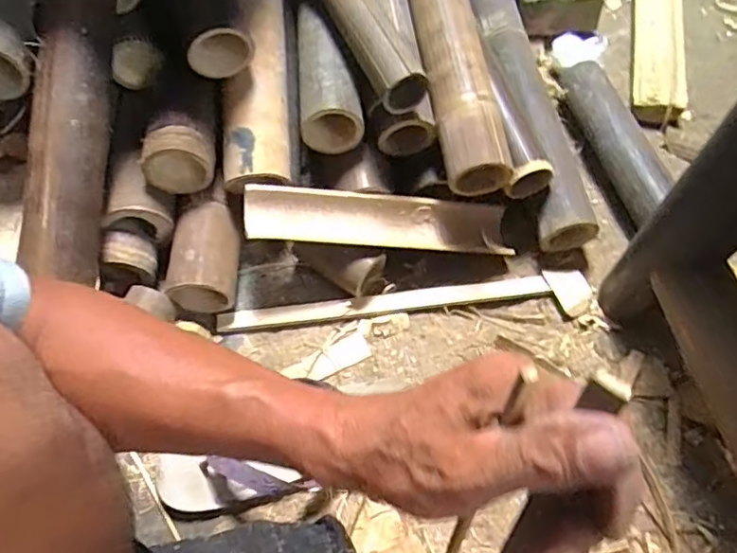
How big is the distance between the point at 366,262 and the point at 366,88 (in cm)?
18.2

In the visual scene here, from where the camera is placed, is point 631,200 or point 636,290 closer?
point 636,290

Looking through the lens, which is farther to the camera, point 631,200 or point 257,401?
point 631,200

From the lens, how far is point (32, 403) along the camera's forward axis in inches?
6.74

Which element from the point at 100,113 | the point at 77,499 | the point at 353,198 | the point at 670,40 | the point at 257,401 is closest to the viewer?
the point at 77,499

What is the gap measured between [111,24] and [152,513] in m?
0.536

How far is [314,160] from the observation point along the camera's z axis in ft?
2.348

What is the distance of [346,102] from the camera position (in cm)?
59.6

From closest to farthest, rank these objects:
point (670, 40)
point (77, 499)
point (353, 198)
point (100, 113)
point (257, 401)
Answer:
point (77, 499), point (257, 401), point (100, 113), point (353, 198), point (670, 40)

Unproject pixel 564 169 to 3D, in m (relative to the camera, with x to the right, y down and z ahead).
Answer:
(0.227, -0.125, 0.662)

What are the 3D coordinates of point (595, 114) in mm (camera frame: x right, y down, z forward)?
(282, -202, 707)

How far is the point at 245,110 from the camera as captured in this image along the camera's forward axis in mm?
607

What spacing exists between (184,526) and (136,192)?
13.21 inches

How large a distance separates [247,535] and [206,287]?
23.9cm

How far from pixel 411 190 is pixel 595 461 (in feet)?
1.574

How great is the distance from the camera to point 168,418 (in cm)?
28.7

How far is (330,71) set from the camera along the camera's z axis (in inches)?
24.01

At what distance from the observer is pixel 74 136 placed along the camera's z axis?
1.744 ft

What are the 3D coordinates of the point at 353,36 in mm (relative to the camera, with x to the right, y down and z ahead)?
(-15, -251, 595)

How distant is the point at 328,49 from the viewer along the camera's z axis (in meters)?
0.620

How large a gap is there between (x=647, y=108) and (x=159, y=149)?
23.41 inches

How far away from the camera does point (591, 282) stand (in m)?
0.647
